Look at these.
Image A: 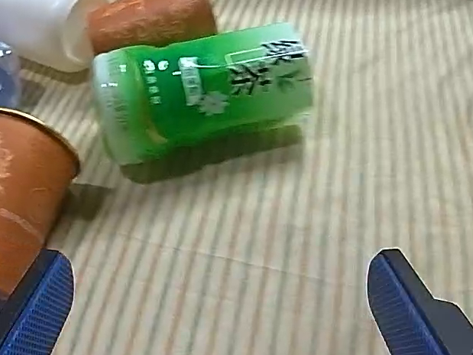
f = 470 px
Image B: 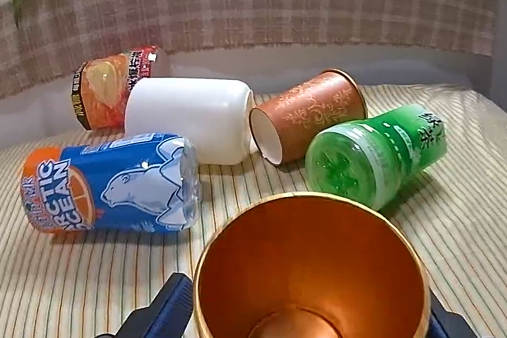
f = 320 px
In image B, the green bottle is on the right.
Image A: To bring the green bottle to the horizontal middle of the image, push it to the right.
